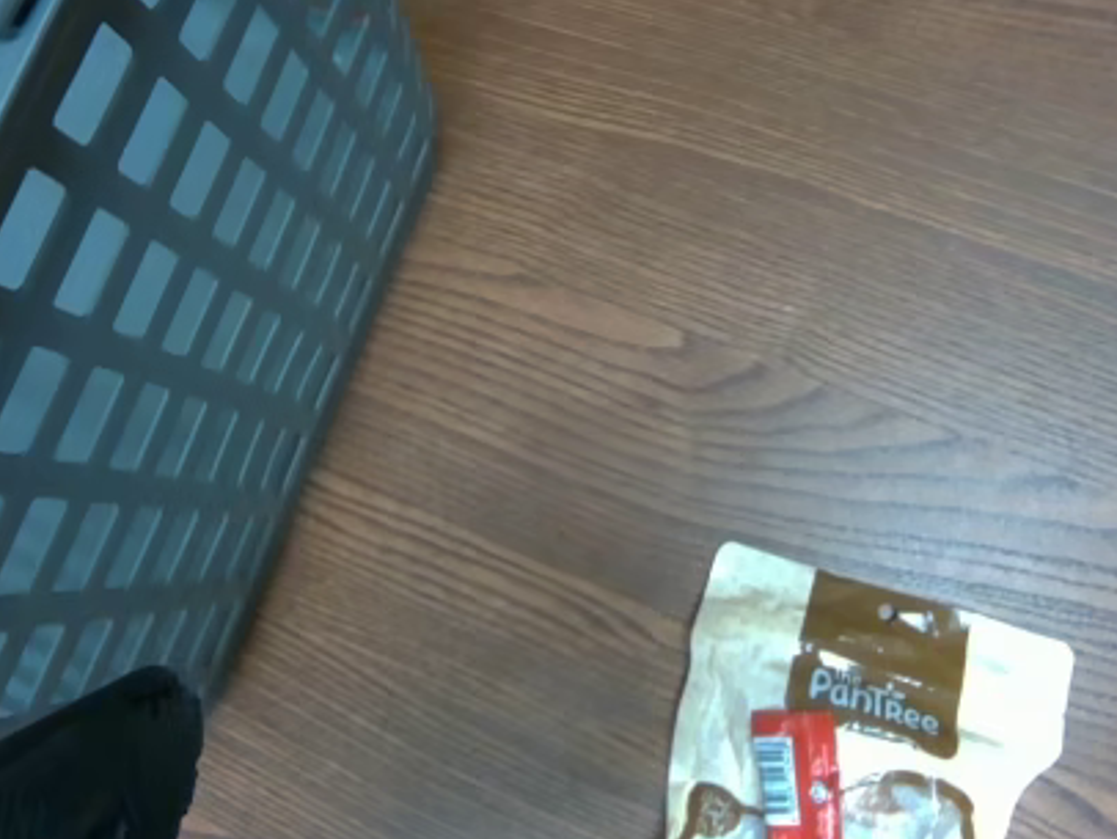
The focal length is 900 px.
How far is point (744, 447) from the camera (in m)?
0.407
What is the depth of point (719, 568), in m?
0.396
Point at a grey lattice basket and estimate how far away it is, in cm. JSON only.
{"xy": [122, 210], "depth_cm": 21.5}
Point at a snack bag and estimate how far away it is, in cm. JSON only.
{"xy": [876, 790], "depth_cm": 34.9}
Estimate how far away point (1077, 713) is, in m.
0.376
